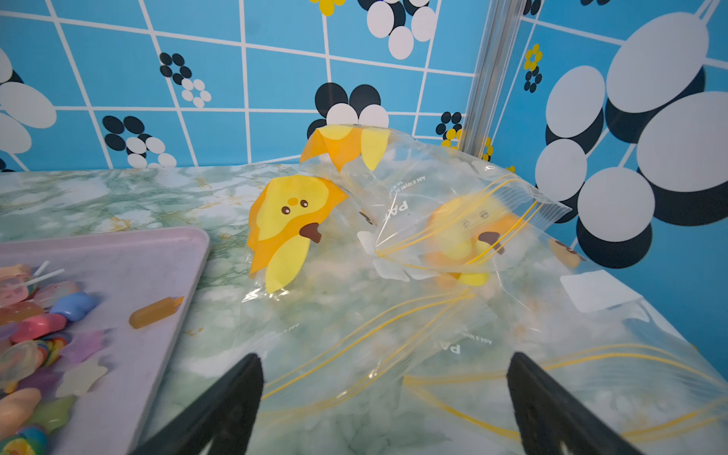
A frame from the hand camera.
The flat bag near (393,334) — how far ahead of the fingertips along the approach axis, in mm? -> about 83 mm
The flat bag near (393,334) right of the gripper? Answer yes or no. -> yes
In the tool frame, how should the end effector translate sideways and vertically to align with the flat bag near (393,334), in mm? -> right: 11 mm, down: 79 mm
